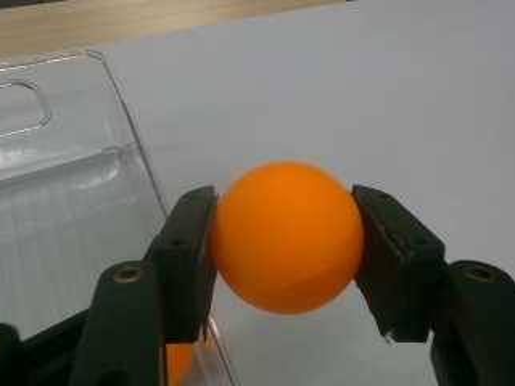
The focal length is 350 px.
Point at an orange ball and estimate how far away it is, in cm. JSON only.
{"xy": [288, 222], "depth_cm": 6.9}
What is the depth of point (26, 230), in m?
0.201
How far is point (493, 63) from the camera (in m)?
0.351
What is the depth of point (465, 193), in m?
0.259
